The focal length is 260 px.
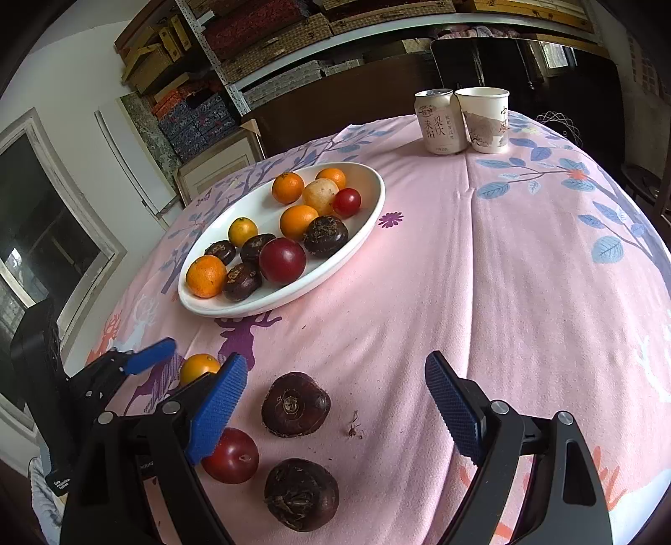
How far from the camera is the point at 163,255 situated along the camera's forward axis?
1.478 feet

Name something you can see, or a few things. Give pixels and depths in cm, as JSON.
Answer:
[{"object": "chestnut", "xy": [294, 403], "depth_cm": 14.0}, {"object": "pink patterned tablecloth", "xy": [524, 273], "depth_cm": 14.9}, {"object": "red fruit", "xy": [230, 455], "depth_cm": 11.7}, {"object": "drink can", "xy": [439, 121], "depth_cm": 26.6}, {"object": "yellow-orange fruit", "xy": [198, 367], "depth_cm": 17.0}, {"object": "paper cup", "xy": [485, 119], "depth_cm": 22.9}]

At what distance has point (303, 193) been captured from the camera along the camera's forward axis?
0.872ft

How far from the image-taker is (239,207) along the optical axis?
35.7 centimetres

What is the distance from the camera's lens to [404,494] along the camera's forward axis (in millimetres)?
98

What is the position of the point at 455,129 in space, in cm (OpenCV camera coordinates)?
(15.6, -20.6, 27.0)

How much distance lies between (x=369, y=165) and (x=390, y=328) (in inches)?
10.83

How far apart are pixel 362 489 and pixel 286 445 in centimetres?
5.8

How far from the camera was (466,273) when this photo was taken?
0.173 metres

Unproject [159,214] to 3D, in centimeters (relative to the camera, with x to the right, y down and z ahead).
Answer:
(-106.5, -42.9, 124.0)

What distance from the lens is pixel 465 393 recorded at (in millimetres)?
77

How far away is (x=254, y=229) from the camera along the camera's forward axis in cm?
29.1

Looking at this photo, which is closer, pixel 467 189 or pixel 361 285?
pixel 361 285

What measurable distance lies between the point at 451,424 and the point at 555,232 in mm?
181

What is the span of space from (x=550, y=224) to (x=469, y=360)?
0.465ft

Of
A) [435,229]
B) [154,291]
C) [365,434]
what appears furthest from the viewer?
[154,291]

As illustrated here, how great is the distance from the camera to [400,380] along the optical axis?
0.145 m

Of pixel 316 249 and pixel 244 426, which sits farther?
pixel 316 249
